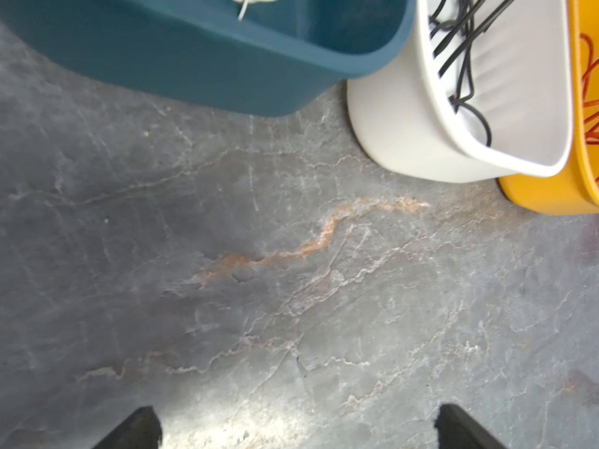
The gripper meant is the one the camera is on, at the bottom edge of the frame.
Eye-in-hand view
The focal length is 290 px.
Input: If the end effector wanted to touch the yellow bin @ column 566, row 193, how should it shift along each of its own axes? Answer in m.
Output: Right 0.225 metres / up 0.025 metres / forward 0.170 metres
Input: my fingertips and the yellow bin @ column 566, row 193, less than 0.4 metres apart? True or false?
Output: True
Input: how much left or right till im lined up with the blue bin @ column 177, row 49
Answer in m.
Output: Left 0.033 metres
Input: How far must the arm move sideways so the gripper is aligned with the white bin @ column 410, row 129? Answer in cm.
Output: Right 6.2 centimetres
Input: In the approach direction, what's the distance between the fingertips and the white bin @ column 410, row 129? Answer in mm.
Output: About 99 millimetres
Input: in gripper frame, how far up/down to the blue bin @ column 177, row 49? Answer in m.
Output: Up 0.100 metres
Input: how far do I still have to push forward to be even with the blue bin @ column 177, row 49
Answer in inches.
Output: About 1.8 inches
